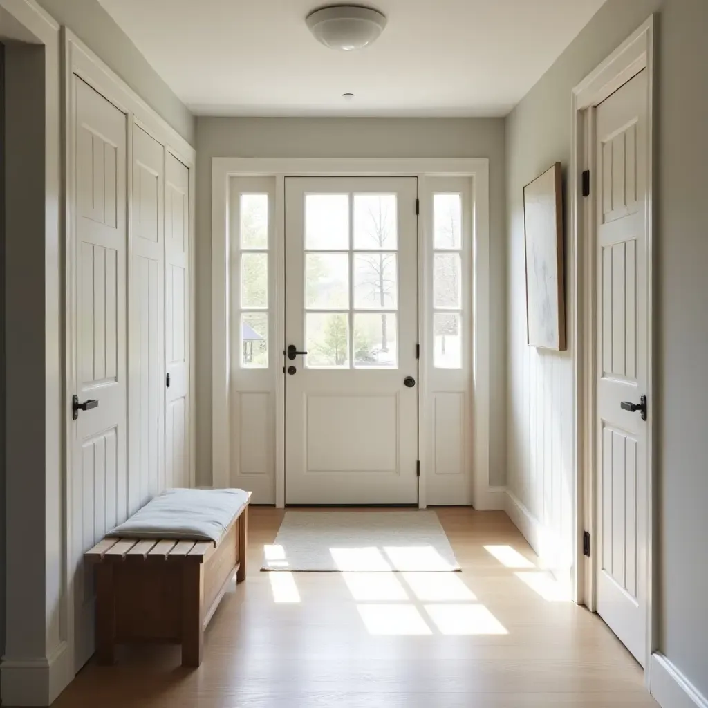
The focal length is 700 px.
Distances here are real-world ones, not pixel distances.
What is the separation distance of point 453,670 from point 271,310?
261 cm

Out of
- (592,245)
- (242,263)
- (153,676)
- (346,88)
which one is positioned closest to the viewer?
(153,676)

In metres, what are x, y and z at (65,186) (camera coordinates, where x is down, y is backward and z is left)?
(-0.55, -2.30, 0.94)

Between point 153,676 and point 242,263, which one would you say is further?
point 242,263

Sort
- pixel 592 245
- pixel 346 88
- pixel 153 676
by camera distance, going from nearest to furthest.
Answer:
pixel 153 676, pixel 592 245, pixel 346 88

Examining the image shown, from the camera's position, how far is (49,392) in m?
2.21

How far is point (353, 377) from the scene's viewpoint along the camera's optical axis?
14.6 feet

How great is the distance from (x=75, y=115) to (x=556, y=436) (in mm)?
2434

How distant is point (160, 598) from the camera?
2.47 m

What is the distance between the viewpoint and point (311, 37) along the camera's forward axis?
3090 mm

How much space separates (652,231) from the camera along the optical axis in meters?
2.24

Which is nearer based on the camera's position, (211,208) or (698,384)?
(698,384)

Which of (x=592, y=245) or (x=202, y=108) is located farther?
(x=202, y=108)

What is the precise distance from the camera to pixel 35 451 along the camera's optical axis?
7.14 feet

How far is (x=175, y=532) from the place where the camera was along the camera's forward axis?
2.60m

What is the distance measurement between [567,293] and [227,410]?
2.24 meters

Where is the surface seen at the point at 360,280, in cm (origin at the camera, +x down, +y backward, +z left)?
(-46, -445, -4)

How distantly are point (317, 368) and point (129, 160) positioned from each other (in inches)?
73.8

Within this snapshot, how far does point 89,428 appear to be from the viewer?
2.52 metres

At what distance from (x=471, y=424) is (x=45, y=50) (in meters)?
3.18

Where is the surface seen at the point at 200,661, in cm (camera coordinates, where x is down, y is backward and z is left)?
(108, -247, 54)

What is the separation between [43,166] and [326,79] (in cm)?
189

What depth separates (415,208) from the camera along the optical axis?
443cm
